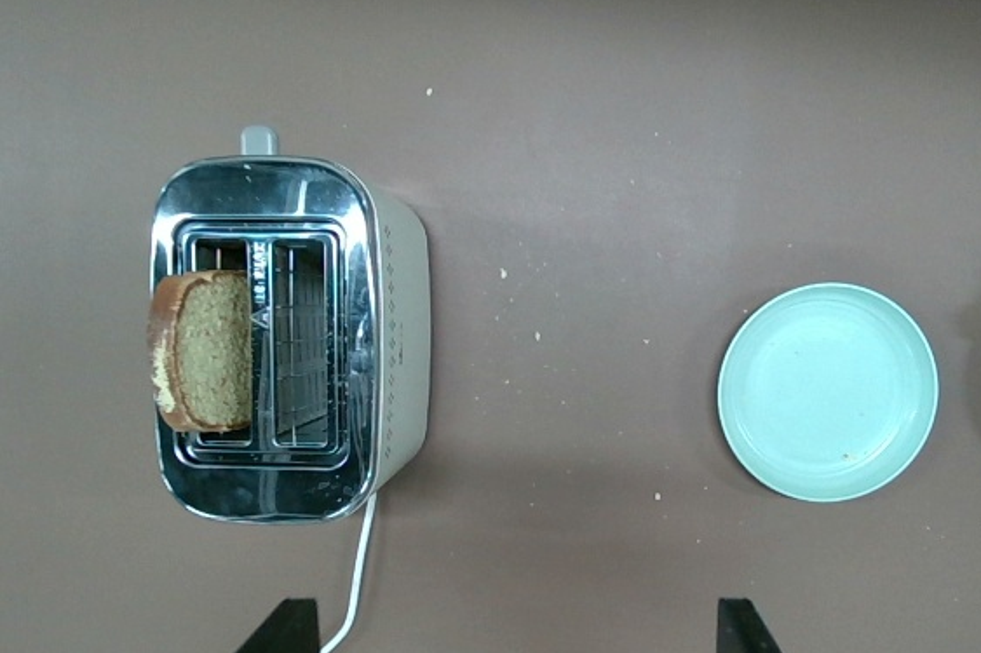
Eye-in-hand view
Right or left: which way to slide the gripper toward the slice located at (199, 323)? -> I'd say left.
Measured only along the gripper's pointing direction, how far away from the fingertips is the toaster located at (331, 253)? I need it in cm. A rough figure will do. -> Roughly 28 centimeters ahead of the tips.
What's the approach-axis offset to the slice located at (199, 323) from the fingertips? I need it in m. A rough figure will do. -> Looks like 0.26 meters.
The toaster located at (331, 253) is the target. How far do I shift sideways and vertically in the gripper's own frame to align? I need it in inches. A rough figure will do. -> Move 6 inches left and 4 inches up.
